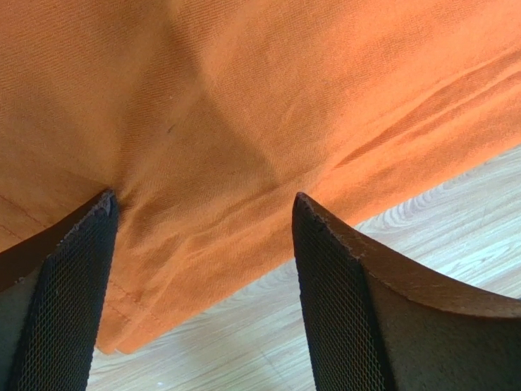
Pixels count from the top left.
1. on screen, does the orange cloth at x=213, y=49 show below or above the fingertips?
Above.
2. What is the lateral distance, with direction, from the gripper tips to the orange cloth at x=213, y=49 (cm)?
Right 0.3 cm.
